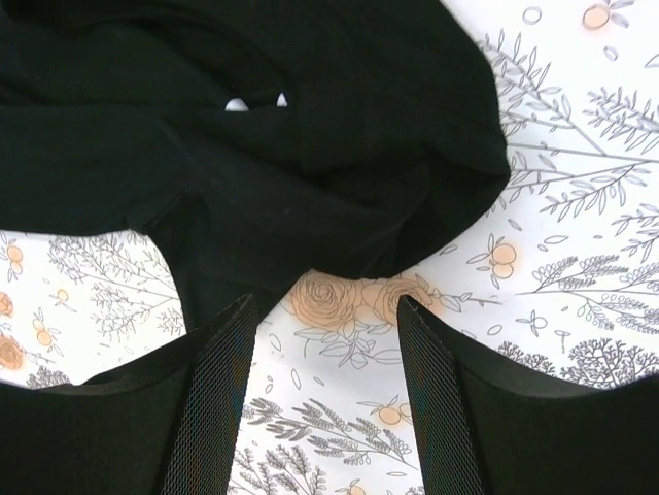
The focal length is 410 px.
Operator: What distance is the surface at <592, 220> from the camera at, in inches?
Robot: 6.6 in
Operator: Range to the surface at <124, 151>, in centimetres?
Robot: 19.2 cm
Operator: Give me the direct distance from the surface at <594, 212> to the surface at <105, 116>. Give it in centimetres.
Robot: 22.1 cm
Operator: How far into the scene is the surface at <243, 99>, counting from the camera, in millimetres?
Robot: 174 mm
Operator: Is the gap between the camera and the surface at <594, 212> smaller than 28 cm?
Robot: yes
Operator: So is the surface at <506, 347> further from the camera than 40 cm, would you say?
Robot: no
